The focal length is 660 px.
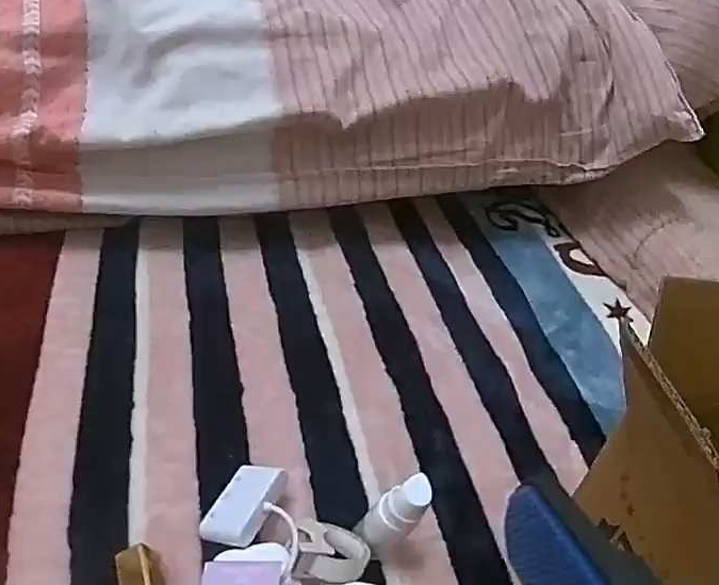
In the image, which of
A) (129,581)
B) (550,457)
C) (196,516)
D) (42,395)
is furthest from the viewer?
(550,457)

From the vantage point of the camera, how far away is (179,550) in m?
0.316

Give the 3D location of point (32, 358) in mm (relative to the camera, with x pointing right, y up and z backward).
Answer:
(-216, -45, -394)

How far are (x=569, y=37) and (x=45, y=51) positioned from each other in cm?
49.2

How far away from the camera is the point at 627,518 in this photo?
31.3 centimetres

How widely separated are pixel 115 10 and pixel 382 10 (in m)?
0.252

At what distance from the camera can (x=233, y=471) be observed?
0.367 meters

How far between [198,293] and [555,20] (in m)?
0.439

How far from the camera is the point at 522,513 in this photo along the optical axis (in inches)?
4.36

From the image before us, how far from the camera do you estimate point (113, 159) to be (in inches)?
19.35

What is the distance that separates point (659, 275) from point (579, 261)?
93 millimetres

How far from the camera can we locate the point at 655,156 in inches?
28.67

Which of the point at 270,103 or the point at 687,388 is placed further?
the point at 270,103

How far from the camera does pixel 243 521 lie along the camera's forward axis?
1.050 feet

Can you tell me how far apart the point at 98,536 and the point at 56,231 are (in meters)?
0.301

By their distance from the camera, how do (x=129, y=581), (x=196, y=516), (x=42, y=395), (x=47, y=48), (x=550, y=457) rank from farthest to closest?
1. (x=47, y=48)
2. (x=550, y=457)
3. (x=42, y=395)
4. (x=196, y=516)
5. (x=129, y=581)

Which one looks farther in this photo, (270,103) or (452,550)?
(270,103)

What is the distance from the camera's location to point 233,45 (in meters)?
0.526

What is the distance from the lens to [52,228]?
19.83 inches

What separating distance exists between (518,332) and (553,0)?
1.130 feet

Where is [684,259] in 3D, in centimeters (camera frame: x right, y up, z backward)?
(32.3, 3.1, -58.7)

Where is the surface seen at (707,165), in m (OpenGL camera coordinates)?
(0.466, 0.161, -0.762)

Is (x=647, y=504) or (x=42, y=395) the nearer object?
(x=647, y=504)
